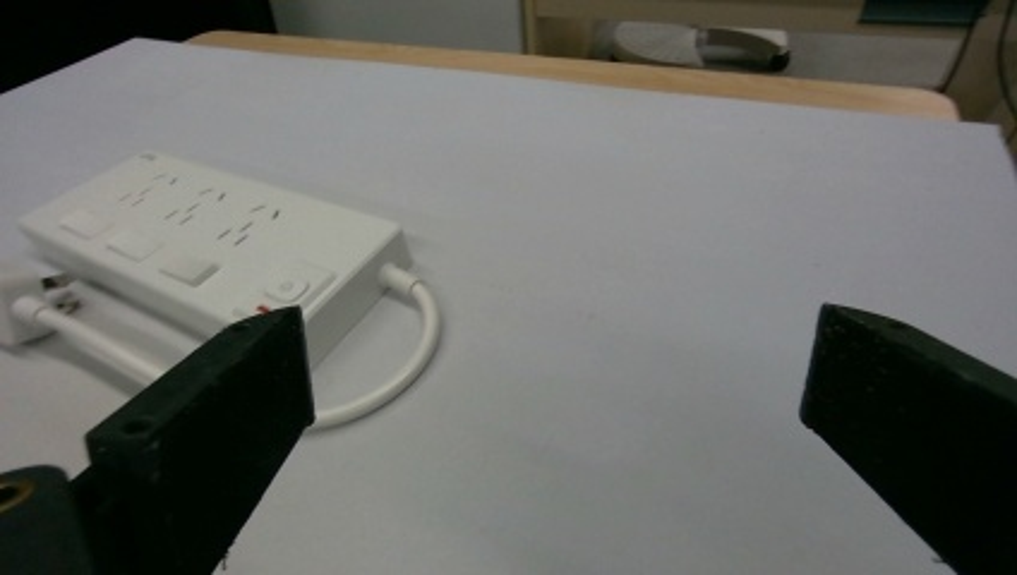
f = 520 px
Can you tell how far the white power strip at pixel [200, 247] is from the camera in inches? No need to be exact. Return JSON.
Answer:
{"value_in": 10}
